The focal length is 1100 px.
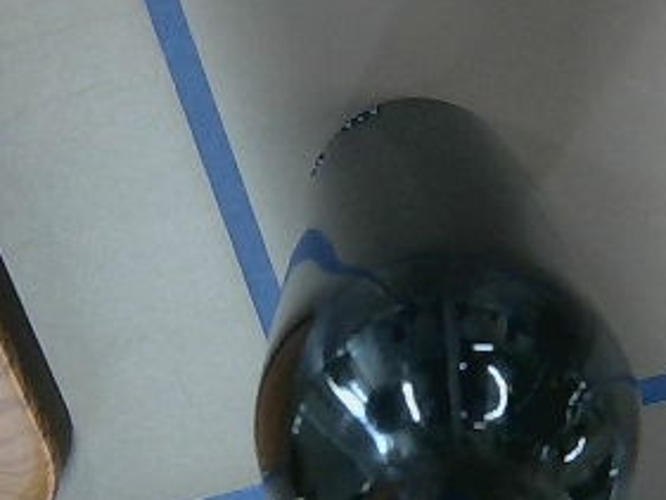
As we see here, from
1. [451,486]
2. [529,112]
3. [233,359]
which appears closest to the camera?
[451,486]

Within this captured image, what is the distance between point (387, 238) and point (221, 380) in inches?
6.24

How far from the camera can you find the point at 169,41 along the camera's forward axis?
33.0 cm

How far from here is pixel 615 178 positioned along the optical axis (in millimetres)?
341

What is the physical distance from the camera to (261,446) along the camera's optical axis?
0.686 feet

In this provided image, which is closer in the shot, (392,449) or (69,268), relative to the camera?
(392,449)

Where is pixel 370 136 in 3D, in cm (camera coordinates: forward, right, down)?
(31.3, 1.1, -3.3)

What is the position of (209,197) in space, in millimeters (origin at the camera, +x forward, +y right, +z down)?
(347, -39, -16)

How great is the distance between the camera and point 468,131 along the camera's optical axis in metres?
0.314

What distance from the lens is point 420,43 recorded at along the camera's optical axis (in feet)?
1.077

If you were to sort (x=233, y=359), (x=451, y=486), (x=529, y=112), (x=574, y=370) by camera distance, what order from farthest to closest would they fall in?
(x=233, y=359) > (x=529, y=112) > (x=574, y=370) > (x=451, y=486)

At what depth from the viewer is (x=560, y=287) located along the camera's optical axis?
0.210 meters

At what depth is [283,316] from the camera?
0.728 feet

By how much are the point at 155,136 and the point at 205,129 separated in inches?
0.61

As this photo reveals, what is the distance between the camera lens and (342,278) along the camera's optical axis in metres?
0.214

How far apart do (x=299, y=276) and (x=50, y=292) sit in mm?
148

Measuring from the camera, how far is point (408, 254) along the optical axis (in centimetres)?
21.3

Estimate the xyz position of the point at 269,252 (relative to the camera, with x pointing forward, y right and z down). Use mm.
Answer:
(352, -20, 1)

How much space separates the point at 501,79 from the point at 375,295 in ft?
0.486

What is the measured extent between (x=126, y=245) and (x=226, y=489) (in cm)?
9.4

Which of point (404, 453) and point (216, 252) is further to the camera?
point (216, 252)

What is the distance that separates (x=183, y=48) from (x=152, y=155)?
0.035m

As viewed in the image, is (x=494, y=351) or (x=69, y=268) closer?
(x=494, y=351)
